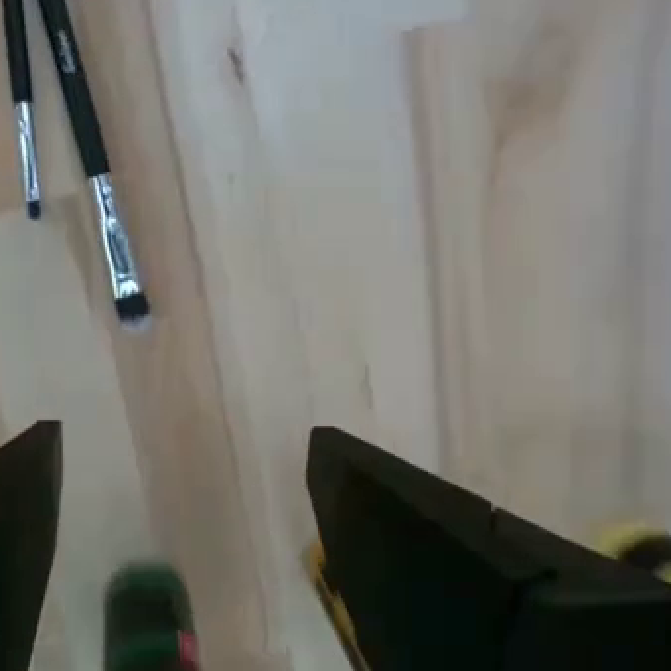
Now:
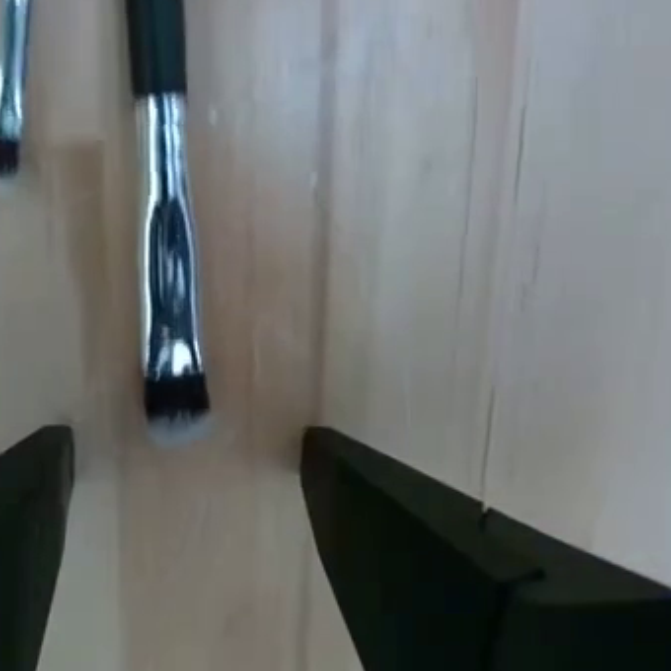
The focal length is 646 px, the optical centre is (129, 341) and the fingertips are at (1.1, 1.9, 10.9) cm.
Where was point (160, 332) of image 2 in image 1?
[119, 278]
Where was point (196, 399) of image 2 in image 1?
[143, 308]
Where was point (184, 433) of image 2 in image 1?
[140, 324]
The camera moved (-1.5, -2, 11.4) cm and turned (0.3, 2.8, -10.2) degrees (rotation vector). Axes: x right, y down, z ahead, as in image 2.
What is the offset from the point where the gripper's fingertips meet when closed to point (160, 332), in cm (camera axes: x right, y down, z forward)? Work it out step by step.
In image 1: (119, 278)
Lens distortion: small
Corrected for the turn = (119, 278) rotated by (-0.3, -2.8, 10.2) degrees = (99, 278)
Shift in x = 99 - 160 = -61 px
Pixels from centre = 99 - 129 = -30 px
Depth = (focal length * move right - pixels from centre * move ahead) / shift = (646 * (-1.5) - (-30) * 11.4) / (-61) = (-969 - (-342)) / (-61) = -627 / (-61) = 10.3 cm
Right of the camera = (x - centre x) * depth / focal length = (160 - 129) * 10.3 / 646 = 0.5 cm
Down from the camera = (y - centre y) * depth / focal length = (332 - 341) * 10.3 / 646 = -0.1 cm
From the fingertips = (right, down, depth) - fingertips = (0.5, -0.1, 10.3) - (1.1, 1.9, 10.9) = (-0.6, -2.0, -0.6) cm
Between the fingers? no
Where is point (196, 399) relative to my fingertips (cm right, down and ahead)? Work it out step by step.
In image 1: (143, 308)
Lens distortion: small
Corrected for the turn = (143, 308) rotated by (-0.3, -2.8, 10.2) degrees = (117, 312)
Shift in y = 312 - 399 = -87 px
Pixels from centre = 312 - 341 = -29 px
Depth = (focal length * move down - pixels from centre * move ahead) / shift = (646 * (-2) - (-29) * 11.4) / (-87) = (-1292 - (-330.6)) / (-87) = -961.4 / (-87) = 11.1 cm
Right of the camera = (x - centre x) * depth / focal length = (196 - 129) * 11.1 / 646 = 1.2 cm
Down from the camera = (y - centre y) * depth / focal length = (399 - 341) * 11.1 / 646 = 1.0 cm
From the fingertips = (right, down, depth) - fingertips = (1.2, 1.0, 11.1) - (1.1, 1.9, 10.9) = (0.1, -0.9, 0.2) cm
Between the fingers? yes
